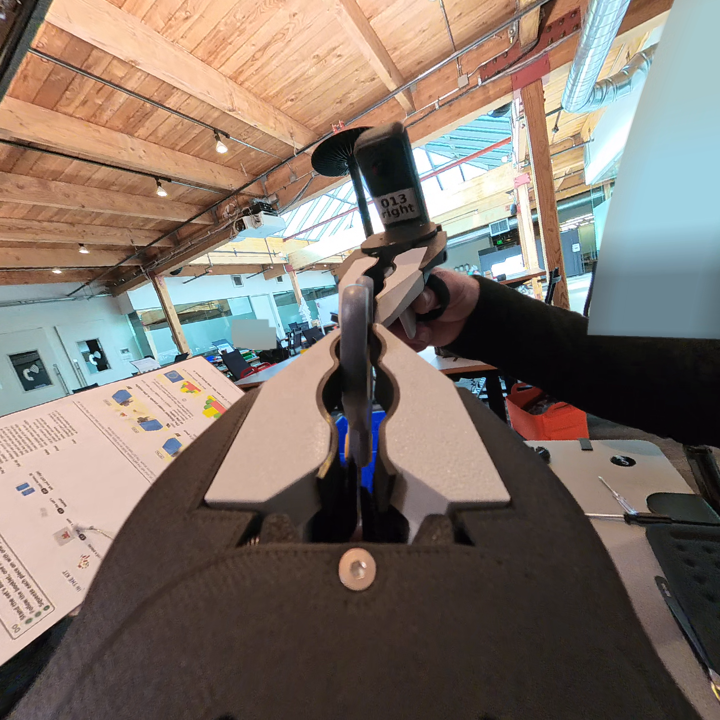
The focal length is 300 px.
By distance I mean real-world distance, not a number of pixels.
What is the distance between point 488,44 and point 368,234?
11.137 feet

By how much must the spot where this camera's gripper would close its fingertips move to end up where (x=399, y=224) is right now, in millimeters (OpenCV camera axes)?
(39, -118, 147)

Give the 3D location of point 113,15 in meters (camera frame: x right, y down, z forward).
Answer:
(-1.623, -2.261, 1.985)

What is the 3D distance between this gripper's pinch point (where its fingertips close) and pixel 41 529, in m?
0.460

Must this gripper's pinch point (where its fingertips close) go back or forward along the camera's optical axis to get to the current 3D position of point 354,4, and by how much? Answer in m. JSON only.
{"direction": "forward", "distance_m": 2.214}

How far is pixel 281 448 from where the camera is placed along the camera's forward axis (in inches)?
2.94

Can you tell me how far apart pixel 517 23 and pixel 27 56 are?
4.093 metres

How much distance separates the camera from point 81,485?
0.392 m

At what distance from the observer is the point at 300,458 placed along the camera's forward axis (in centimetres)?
7.2

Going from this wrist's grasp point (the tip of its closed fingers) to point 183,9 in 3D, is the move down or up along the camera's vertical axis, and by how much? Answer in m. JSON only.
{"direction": "up", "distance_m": 2.469}

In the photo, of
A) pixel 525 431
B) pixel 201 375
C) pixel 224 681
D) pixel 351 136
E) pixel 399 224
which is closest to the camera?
pixel 224 681

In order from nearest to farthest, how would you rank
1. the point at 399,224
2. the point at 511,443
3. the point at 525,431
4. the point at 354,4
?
the point at 511,443 → the point at 399,224 → the point at 525,431 → the point at 354,4

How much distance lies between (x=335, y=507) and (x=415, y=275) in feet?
0.569

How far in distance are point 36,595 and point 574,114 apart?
7.378 meters

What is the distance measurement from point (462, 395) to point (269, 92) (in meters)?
4.199

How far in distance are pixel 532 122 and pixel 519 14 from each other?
1043 mm

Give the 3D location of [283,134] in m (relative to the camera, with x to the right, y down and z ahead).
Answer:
(-0.865, -2.541, 3.408)

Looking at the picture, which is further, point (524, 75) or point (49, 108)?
point (524, 75)

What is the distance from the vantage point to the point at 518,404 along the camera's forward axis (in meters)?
2.151

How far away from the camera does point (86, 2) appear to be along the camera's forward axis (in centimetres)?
186.2

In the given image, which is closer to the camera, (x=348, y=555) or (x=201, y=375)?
(x=348, y=555)

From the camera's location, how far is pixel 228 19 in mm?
2293

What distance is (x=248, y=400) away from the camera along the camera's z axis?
90 millimetres

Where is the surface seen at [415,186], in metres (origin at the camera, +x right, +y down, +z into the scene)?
(0.048, -0.152, 0.265)

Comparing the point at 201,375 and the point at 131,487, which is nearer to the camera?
the point at 131,487

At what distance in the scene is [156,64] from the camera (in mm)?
2209

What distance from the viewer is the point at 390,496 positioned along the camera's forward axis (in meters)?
0.073
